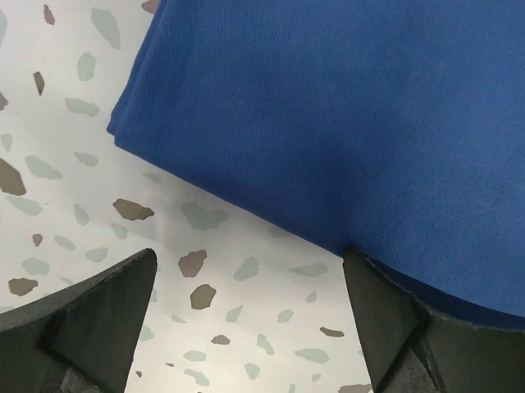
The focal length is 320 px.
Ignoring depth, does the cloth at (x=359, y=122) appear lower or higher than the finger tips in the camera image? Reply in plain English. The cloth at (x=359, y=122) is higher in the camera image.
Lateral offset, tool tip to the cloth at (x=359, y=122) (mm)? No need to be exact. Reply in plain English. For the cloth at (x=359, y=122): 43 mm right.
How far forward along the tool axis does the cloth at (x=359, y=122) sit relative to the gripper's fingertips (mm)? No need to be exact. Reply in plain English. Around 21 mm to go.
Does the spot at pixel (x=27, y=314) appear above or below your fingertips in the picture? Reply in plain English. In the picture, the spot at pixel (x=27, y=314) is below the fingertips.
